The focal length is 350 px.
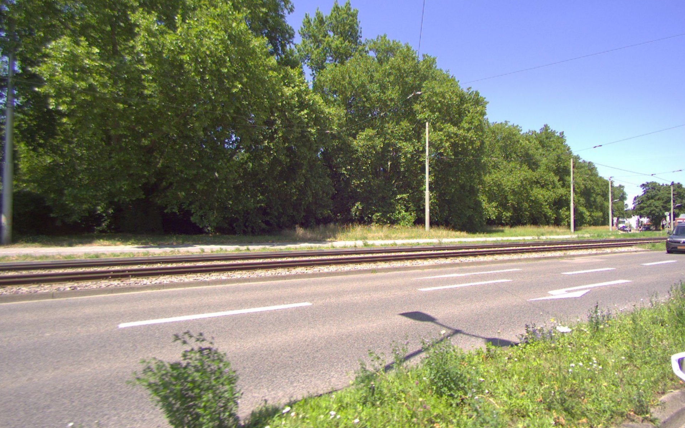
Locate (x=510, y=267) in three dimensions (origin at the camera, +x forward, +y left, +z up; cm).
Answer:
(1204, -576, -177)

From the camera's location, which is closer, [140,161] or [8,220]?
[8,220]

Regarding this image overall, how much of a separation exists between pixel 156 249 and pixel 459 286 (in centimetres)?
1326

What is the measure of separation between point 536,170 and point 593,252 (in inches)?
2167

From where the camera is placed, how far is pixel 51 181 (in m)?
20.0

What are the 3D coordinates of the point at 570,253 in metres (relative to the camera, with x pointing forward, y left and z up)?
(17.93, -11.66, -1.94)

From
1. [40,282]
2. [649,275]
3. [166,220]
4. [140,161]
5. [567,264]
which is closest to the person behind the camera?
[40,282]

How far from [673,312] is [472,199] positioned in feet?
151

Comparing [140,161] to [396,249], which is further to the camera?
[140,161]

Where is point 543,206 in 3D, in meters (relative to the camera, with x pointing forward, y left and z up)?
(64.32, -36.82, 1.36)

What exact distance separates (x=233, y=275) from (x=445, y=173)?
32.2 m

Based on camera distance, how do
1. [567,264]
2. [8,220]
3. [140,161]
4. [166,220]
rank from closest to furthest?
[567,264] → [8,220] → [140,161] → [166,220]

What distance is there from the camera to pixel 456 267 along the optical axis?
1251cm

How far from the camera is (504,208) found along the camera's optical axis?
64.3 meters

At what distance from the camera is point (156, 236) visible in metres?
23.3

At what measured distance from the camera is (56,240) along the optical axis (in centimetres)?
1924

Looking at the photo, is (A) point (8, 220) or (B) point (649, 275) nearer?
(B) point (649, 275)

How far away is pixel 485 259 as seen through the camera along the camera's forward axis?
47.1 ft

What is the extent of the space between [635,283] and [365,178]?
2804 cm

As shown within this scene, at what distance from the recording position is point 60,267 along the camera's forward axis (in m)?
10.8

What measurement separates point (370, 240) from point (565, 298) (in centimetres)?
1680

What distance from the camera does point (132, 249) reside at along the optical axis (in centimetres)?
1446

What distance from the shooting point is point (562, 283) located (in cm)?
884
